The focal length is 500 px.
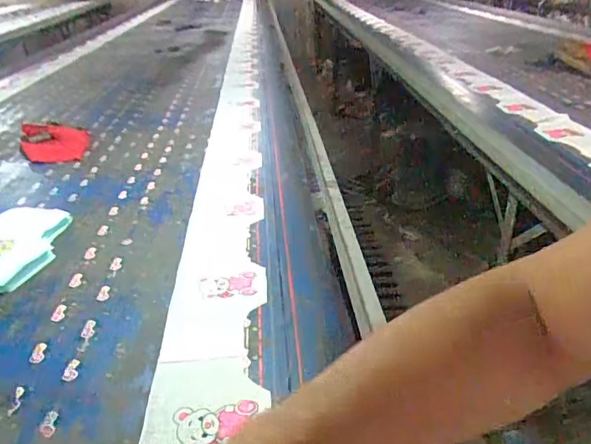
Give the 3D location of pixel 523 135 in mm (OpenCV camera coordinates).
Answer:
(602, -229, 1306)

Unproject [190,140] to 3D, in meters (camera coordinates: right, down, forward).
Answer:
(-0.283, -0.220, 1.335)

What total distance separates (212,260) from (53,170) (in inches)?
24.22

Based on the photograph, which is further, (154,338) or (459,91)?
(459,91)

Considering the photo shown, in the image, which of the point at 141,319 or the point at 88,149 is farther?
the point at 88,149

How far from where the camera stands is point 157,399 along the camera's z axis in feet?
1.810

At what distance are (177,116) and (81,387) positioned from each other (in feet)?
3.679

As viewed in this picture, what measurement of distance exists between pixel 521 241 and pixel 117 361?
1.009 metres

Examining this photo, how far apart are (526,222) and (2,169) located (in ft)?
4.404

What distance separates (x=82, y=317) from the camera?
0.678m

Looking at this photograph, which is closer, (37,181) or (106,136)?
(37,181)

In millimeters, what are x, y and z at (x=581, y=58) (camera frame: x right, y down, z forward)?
(1208, -692, 2092)

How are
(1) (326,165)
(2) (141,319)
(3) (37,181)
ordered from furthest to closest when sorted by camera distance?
(1) (326,165) → (3) (37,181) → (2) (141,319)

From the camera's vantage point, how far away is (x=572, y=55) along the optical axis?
2.152 m

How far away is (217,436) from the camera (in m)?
0.502

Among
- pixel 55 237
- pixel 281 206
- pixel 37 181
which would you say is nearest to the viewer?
pixel 55 237

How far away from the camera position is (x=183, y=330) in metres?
0.646

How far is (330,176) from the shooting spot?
1.246 m

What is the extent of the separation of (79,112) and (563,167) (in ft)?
5.072

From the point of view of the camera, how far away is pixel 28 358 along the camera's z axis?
2.004 ft

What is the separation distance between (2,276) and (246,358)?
427 mm

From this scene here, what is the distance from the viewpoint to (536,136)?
1.300 meters

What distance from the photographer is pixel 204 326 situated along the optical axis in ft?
2.148
